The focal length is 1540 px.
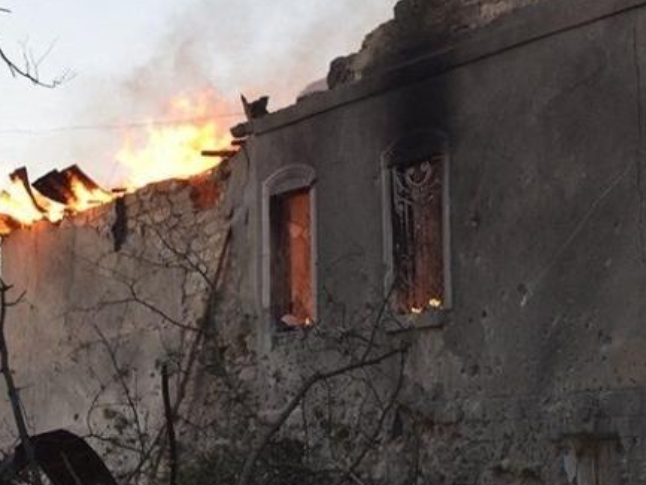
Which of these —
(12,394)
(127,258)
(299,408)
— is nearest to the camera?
(12,394)

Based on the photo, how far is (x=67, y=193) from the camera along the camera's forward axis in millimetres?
17501

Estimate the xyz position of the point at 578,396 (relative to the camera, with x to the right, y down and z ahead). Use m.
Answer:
(1.78, 1.08, 11.01)

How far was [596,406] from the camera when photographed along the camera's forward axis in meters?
10.8

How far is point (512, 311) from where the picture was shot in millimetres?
11656

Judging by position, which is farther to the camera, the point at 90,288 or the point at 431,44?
the point at 90,288

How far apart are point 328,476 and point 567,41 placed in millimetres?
3653

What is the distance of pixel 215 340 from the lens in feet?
49.5

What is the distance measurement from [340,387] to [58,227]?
6.01 metres

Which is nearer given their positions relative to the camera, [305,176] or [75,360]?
[305,176]

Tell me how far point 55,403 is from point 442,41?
24.1ft

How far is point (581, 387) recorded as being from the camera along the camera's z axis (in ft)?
36.1

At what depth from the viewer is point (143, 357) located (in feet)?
53.0

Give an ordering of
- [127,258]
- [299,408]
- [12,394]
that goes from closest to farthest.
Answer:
1. [12,394]
2. [299,408]
3. [127,258]

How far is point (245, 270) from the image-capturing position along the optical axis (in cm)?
1487

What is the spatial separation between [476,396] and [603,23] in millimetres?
2936

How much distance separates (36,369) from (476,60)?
8.18m

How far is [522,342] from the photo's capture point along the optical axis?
37.9 ft

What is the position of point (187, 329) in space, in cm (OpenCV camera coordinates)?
(-122, 78, 1386)

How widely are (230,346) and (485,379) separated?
370 cm

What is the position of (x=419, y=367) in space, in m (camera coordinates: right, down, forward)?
(0.77, 1.01, 12.50)

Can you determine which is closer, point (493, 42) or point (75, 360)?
point (493, 42)

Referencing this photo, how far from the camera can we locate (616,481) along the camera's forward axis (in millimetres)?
10829
